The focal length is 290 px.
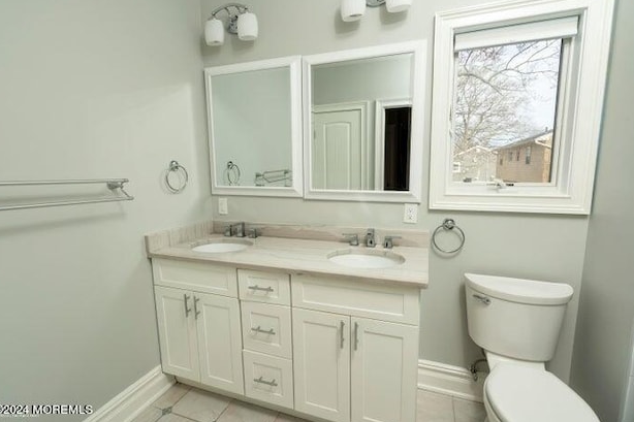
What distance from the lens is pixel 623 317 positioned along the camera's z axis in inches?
40.5

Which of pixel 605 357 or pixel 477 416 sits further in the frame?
pixel 477 416

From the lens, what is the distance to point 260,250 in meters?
1.56

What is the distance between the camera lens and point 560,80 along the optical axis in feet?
4.53

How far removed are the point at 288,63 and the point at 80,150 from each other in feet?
3.67

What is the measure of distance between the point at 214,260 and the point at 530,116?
1723mm

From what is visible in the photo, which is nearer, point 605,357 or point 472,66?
point 605,357

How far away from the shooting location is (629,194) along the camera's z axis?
105 centimetres

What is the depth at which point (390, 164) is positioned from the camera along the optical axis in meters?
1.59

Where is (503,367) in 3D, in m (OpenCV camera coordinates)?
(0.75, 0.63, 1.17)

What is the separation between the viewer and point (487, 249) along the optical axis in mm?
1488

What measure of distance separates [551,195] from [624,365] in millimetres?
706

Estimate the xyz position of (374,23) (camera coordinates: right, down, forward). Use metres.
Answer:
(0.30, -0.98, 1.51)

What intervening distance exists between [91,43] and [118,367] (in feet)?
4.92

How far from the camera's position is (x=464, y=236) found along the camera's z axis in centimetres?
152

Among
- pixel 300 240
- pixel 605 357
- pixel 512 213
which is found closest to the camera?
pixel 605 357

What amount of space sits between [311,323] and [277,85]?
135cm

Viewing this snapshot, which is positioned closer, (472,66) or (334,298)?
(334,298)

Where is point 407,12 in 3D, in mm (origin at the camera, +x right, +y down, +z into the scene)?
(452, -991, 1446)

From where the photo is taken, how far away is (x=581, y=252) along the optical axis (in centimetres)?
136

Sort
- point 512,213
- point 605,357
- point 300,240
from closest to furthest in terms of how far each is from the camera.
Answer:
point 605,357 → point 512,213 → point 300,240

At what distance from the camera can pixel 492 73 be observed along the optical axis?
1482 mm

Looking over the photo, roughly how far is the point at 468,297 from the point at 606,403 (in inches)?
22.5
